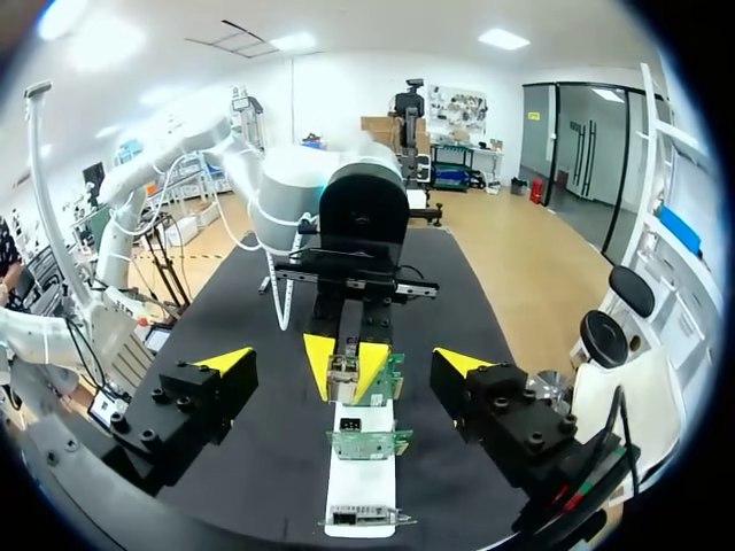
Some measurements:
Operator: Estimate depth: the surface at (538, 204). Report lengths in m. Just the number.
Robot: 3.06
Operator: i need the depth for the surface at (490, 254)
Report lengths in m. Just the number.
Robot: 1.95
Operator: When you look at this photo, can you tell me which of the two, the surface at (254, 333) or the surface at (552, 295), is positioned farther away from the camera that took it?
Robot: surface at (552, 295)
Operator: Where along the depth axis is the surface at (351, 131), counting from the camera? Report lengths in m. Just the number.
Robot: 3.41
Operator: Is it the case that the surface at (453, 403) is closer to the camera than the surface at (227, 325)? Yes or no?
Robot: Yes.
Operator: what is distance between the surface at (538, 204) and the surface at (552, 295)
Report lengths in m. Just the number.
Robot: 2.56
